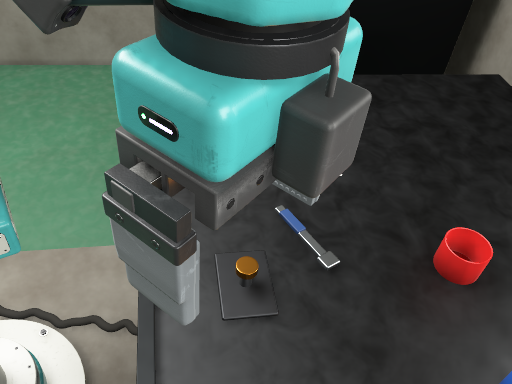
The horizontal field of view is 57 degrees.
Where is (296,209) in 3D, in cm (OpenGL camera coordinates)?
(7.8, -3.4, -91.5)

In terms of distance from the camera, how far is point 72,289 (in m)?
1.627

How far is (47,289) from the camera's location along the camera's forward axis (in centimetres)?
161.8

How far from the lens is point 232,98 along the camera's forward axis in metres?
0.145

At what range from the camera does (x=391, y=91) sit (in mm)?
1271

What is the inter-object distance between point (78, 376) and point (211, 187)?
1421 mm

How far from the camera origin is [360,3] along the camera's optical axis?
6.404ft

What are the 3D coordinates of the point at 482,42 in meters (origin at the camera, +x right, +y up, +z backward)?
(1.075, 0.709, -2.243)

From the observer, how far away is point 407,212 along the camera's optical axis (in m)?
0.936

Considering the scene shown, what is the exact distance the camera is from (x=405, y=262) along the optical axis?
2.764 feet

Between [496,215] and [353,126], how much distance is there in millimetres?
902

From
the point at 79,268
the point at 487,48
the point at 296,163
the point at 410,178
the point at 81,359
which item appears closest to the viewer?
the point at 296,163

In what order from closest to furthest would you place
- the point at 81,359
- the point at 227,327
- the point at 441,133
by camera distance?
1. the point at 227,327
2. the point at 441,133
3. the point at 81,359

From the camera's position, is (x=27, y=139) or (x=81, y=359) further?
(x=27, y=139)

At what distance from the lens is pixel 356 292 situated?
30.95 inches

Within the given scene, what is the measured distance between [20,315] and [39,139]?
3.178ft

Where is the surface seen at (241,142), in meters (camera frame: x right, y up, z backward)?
(-0.005, 0.016, -0.155)

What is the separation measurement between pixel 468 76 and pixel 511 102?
0.486ft

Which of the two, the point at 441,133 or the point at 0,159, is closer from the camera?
the point at 441,133

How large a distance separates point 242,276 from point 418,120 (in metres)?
0.689

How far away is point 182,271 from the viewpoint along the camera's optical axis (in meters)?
0.183

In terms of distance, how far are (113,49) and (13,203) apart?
1.167 metres

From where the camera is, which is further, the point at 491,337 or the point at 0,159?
the point at 0,159
